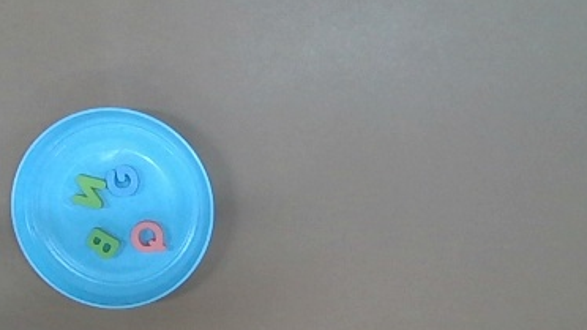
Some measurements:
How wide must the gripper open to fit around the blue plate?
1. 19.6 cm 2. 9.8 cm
1
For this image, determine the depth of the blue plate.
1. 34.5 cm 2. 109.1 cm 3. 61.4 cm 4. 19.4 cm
3
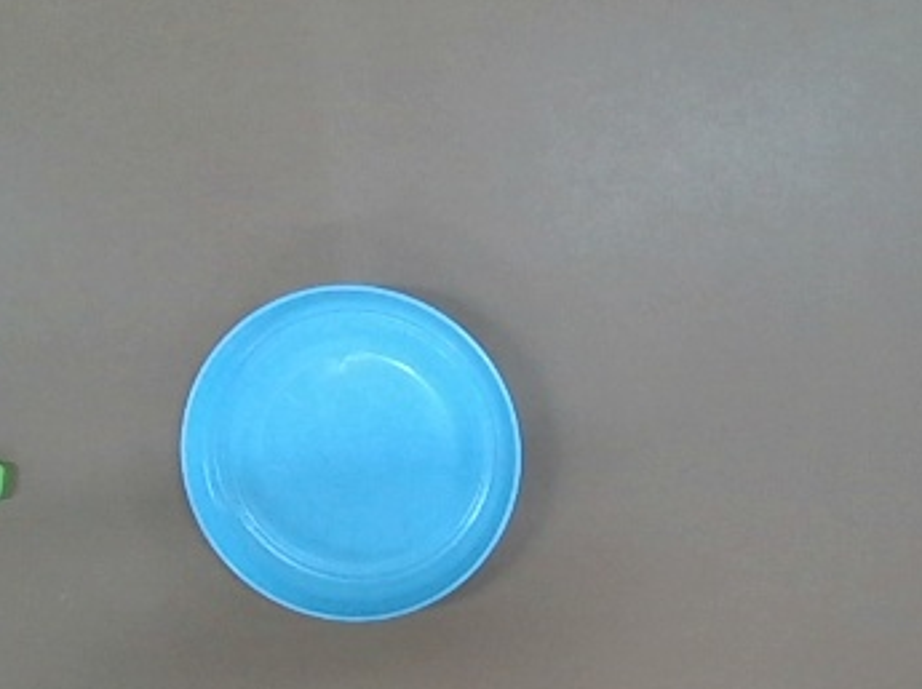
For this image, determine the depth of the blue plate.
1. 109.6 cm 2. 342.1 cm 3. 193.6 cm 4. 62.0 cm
4
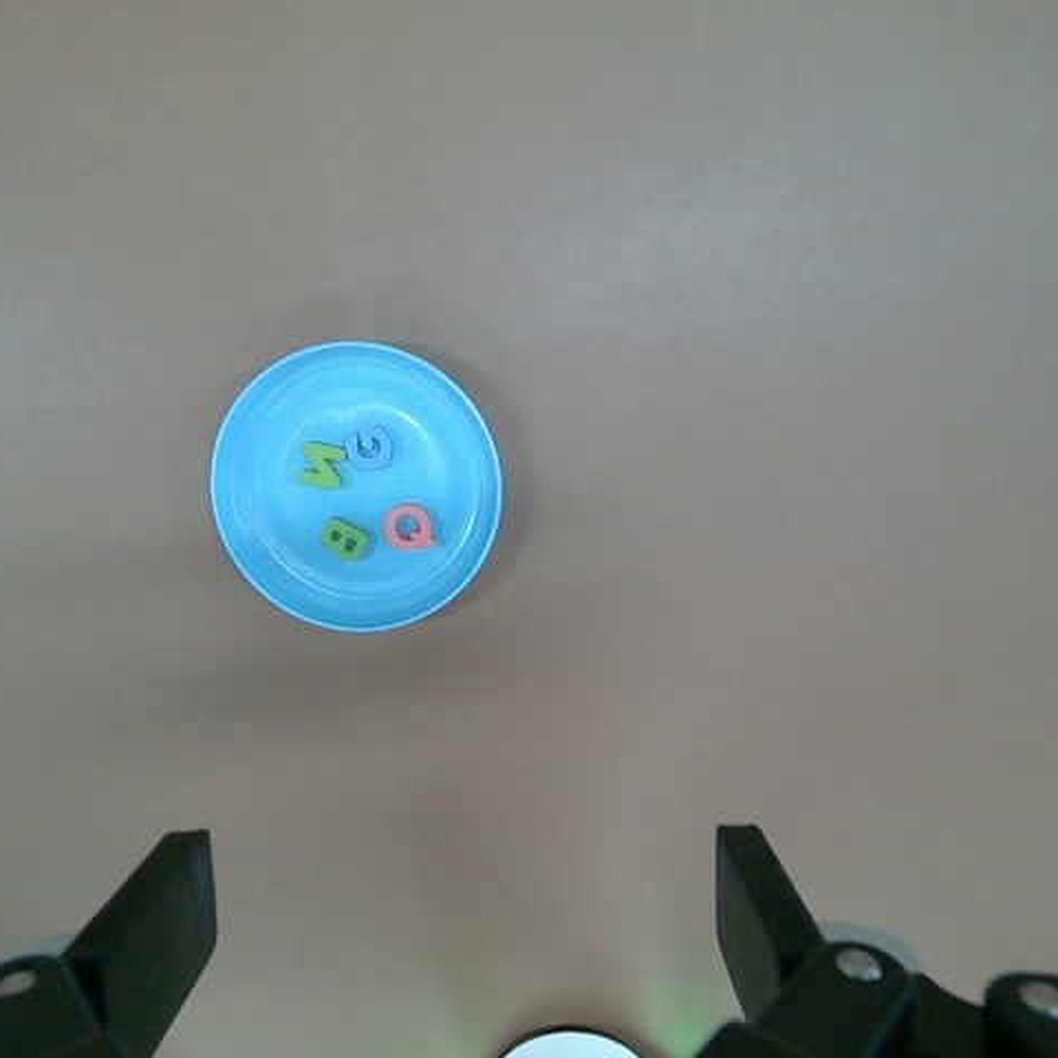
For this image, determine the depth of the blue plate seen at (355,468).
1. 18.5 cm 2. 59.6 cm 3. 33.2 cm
2
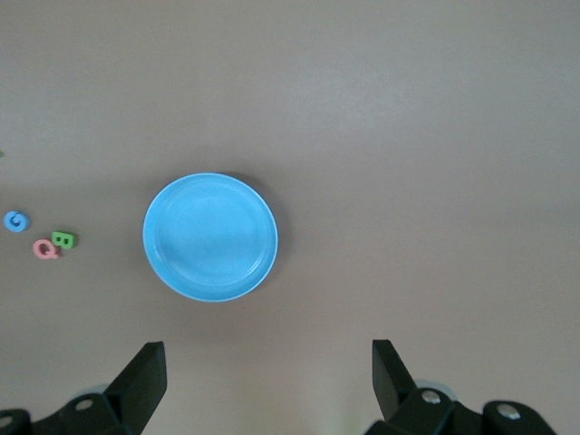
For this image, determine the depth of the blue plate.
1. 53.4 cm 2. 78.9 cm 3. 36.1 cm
1
